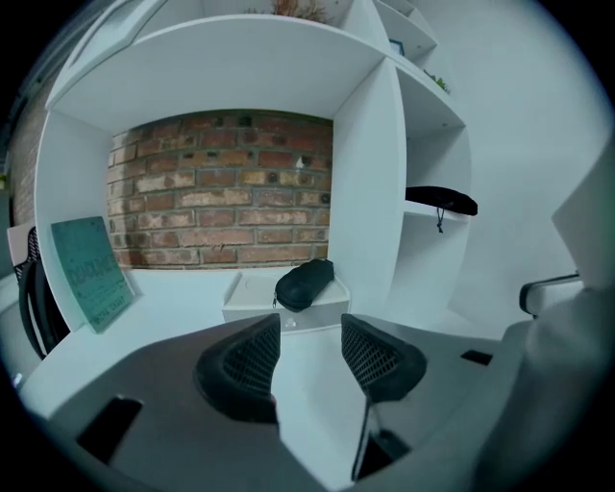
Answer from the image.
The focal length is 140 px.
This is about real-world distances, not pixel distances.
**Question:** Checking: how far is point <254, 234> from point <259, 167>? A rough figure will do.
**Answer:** 20cm

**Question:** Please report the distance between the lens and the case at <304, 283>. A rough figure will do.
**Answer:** 22cm

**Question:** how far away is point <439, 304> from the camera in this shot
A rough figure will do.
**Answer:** 30cm

